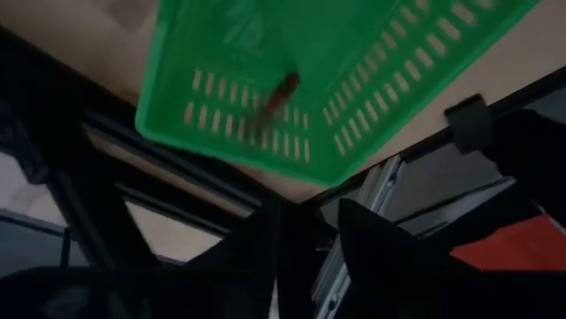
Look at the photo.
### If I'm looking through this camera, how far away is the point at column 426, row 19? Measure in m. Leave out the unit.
0.131

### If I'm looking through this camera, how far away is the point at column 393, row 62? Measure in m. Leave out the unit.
0.144

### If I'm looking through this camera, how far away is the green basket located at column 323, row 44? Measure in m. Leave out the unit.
0.162

